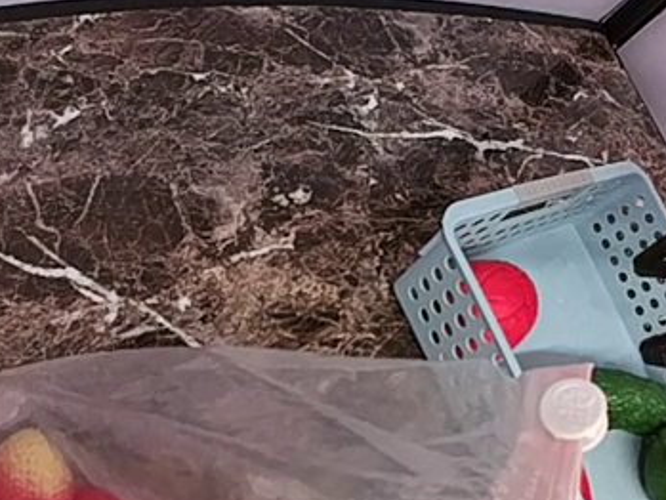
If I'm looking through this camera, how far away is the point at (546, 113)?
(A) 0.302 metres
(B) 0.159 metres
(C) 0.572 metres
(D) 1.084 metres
(C)
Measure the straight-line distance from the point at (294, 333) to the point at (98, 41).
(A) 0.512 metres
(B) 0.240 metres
(B)
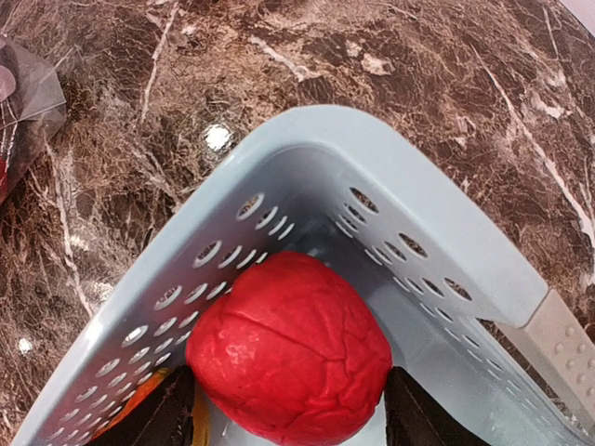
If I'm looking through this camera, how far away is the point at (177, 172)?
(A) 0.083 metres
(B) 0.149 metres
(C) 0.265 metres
(B)
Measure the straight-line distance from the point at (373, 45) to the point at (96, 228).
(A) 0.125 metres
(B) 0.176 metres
(B)
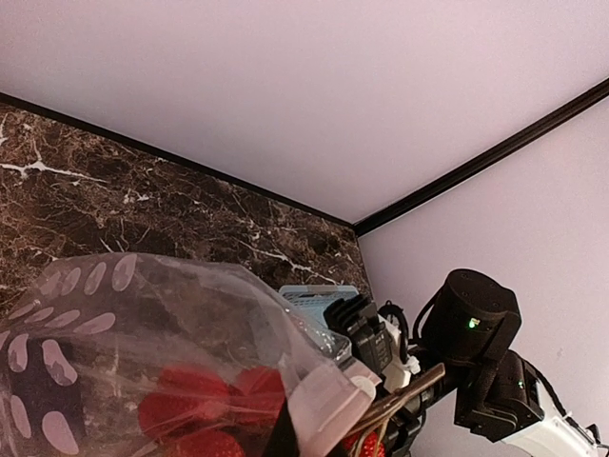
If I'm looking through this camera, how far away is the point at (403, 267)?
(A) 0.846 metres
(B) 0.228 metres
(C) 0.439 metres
(A)
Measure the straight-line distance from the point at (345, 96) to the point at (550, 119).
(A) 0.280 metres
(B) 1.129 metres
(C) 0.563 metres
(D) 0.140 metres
(C)
